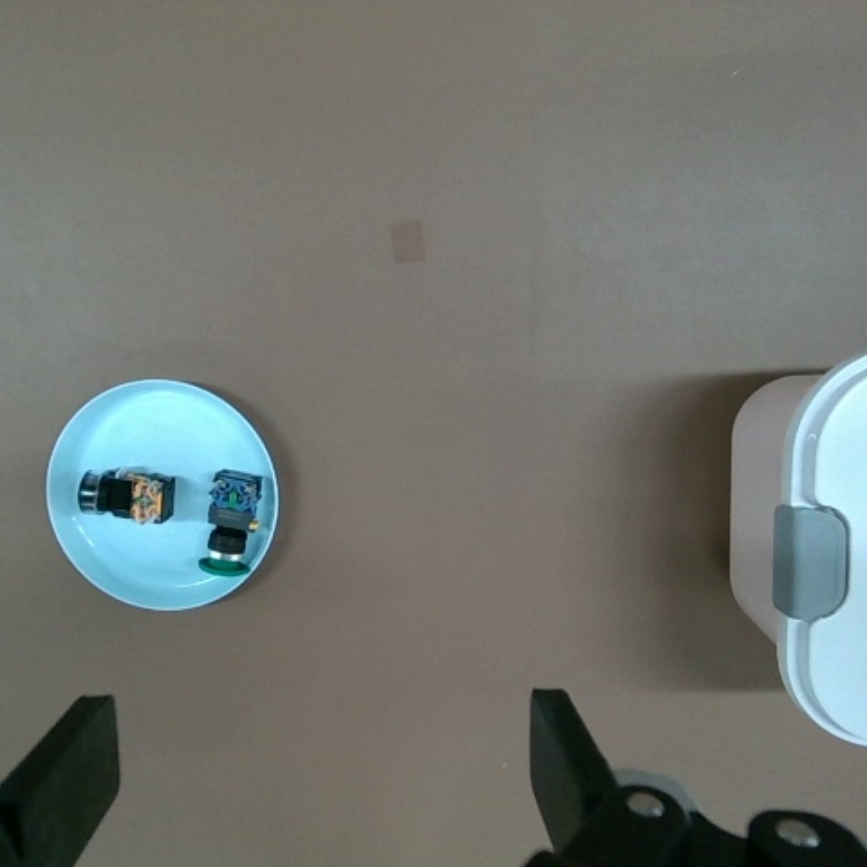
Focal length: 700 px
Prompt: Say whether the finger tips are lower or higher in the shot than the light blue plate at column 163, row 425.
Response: lower

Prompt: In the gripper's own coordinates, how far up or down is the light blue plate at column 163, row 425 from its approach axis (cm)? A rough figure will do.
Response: up: 4 centimetres

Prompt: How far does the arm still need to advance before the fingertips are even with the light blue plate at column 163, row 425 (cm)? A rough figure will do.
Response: 40 centimetres

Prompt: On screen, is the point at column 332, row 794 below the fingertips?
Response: yes

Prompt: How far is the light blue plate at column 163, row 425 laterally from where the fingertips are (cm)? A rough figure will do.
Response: left: 16 centimetres

